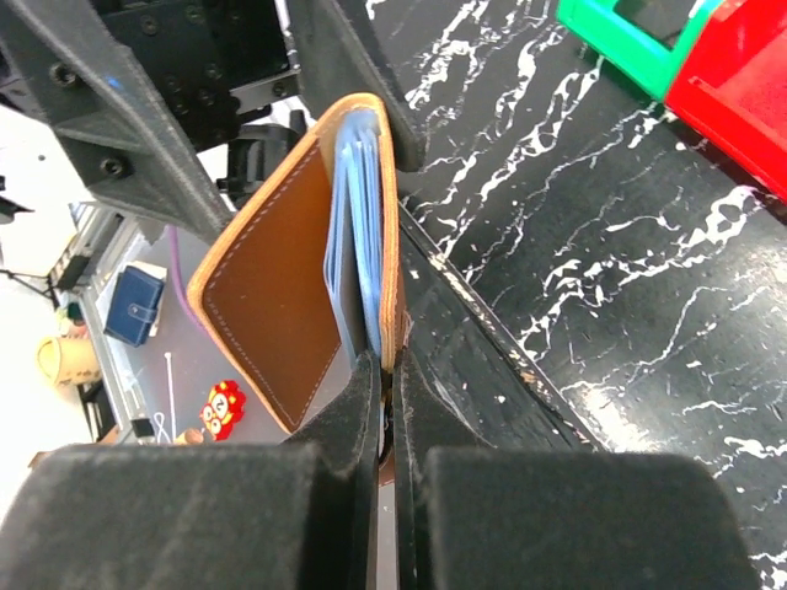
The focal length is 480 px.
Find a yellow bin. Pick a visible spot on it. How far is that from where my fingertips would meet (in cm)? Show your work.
Where the fingertips would meet: at (389, 364), depth ≈ 14.9 cm
Yellow bin: at (67, 361), depth ≈ 217.9 cm
Forward = object depth − fingertip depth = 217.9 − 14.9 = 203.0 cm
Right of the fingertips ≈ -149.2 cm
Down from the fingertips ≈ 26.3 cm
Straight-line distance = √(forward² + right² + down²) = √(203.0² + (-149.2)² + 26.3²) = 253.3 cm
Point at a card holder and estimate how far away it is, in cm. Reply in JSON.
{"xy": [258, 294], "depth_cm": 13.0}
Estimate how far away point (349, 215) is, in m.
0.129
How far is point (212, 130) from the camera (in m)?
0.185
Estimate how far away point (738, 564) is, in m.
0.029
